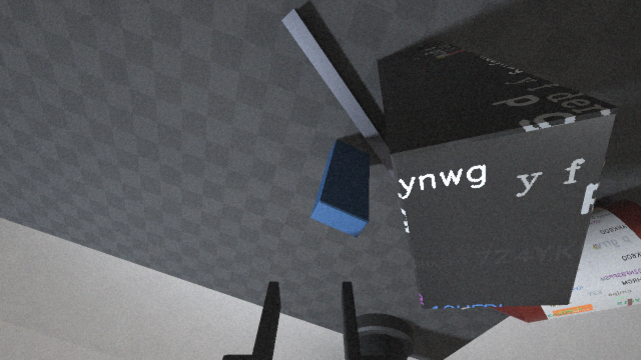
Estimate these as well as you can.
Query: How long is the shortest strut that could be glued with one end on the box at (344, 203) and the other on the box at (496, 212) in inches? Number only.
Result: 0.9
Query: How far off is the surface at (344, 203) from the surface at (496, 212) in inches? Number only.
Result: 3.7
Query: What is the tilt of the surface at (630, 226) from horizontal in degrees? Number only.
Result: 78
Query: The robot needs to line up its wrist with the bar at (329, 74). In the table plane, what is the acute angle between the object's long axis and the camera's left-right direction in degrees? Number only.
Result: 52
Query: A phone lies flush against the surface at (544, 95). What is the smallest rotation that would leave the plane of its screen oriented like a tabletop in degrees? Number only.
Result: 90
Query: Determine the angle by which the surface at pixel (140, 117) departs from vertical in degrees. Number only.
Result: 90
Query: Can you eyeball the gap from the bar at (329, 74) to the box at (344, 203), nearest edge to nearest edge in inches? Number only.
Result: 0.3
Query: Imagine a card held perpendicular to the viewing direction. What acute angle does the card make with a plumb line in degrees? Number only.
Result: 56
